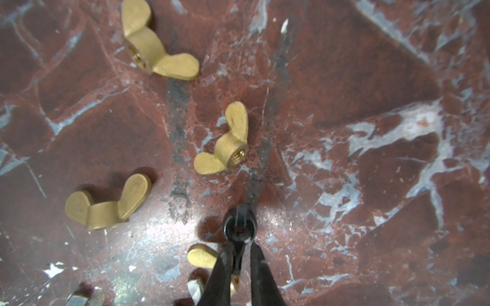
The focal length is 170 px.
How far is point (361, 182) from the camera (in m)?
0.10
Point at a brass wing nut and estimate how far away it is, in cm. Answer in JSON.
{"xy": [99, 216], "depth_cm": 8.7}
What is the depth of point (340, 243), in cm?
11.1
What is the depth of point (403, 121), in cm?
9.3
